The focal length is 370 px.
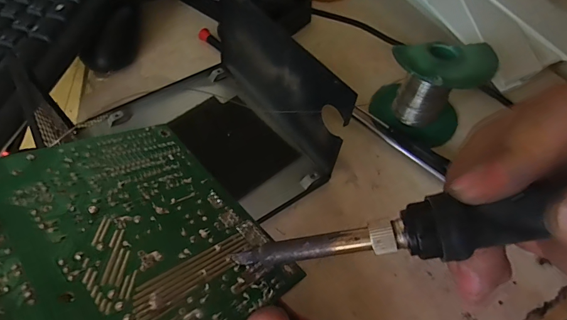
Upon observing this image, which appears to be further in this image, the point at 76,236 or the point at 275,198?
the point at 275,198

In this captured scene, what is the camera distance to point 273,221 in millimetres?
250

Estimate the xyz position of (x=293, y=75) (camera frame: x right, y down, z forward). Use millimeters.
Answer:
(7, -57, 249)

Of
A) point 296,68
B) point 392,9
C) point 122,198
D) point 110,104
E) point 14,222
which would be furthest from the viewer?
point 392,9

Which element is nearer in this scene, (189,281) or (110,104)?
(189,281)

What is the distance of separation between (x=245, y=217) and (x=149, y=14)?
0.298 m

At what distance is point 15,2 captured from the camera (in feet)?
0.947

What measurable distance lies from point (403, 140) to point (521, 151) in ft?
0.559

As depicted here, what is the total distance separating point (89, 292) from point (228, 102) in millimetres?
205

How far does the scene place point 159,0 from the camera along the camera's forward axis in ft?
1.280

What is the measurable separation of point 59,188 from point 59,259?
0.033 m

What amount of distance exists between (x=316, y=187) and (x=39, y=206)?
0.176 metres

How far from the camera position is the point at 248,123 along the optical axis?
28.8cm

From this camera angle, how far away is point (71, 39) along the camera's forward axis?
279 millimetres

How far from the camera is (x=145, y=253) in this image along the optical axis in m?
0.135

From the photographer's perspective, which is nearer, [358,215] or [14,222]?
[14,222]

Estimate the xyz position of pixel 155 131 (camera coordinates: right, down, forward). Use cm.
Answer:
(-6.7, -1.5, 18.9)

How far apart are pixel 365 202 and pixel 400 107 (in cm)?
8.8

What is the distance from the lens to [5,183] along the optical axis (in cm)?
13.2

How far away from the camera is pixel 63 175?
146 millimetres

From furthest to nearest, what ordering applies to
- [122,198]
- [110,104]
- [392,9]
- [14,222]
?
[392,9]
[110,104]
[122,198]
[14,222]

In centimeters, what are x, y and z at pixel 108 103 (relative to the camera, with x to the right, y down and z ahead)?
(-14.7, -4.7, 30.1)

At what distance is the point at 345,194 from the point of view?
266 mm
